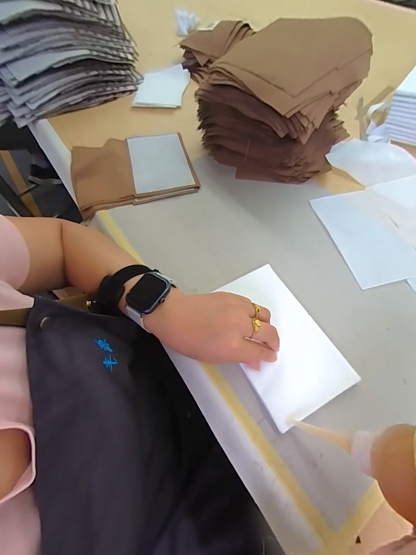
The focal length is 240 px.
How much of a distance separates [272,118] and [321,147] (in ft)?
0.554

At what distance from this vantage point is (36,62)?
0.541 metres

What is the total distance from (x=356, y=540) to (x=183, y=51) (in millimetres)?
1040

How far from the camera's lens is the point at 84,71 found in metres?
0.593

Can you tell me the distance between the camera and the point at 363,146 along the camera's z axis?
48.5cm

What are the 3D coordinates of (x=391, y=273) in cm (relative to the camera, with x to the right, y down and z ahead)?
(26.7, -0.5, 34.9)

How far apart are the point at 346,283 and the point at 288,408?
19.3cm

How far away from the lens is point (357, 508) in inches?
8.93

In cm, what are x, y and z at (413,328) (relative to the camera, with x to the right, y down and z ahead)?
(26.3, 6.5, 30.7)

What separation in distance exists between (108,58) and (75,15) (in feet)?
0.300

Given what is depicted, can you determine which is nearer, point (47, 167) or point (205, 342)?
point (205, 342)

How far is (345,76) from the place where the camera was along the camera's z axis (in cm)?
37.9

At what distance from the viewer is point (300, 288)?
1.158 feet

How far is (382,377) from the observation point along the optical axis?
0.931ft

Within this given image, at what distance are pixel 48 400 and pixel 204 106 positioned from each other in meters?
0.505

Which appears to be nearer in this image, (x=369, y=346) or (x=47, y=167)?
(x=369, y=346)

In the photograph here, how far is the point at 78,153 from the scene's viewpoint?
0.493 m

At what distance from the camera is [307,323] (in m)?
0.311

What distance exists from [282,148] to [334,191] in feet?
0.400

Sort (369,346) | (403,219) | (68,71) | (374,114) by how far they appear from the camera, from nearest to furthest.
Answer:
(369,346) → (403,219) → (374,114) → (68,71)

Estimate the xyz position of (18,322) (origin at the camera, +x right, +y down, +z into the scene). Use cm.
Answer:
(-15.8, 3.7, 20.0)

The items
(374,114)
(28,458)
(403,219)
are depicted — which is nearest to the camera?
(28,458)

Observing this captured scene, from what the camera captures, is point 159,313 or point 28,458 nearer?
point 28,458
